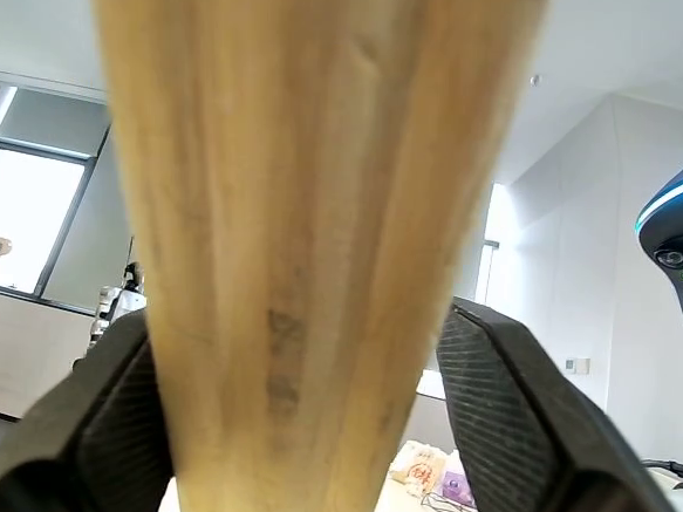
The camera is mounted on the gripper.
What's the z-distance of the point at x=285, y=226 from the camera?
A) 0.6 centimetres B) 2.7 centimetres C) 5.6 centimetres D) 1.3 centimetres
C)
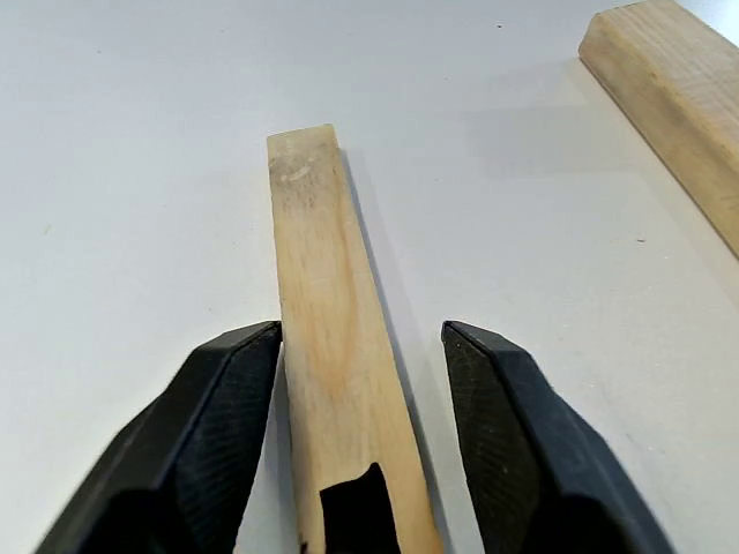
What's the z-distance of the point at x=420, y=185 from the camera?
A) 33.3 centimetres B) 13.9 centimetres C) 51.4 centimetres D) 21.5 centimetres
B)
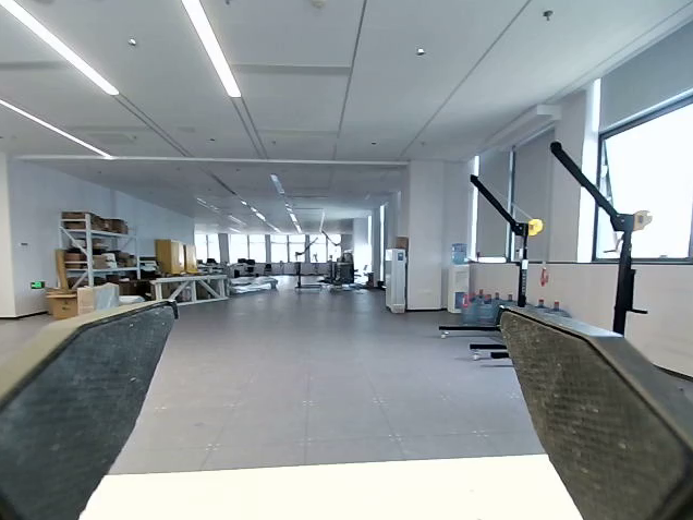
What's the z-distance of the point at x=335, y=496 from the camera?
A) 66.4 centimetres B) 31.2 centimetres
B)
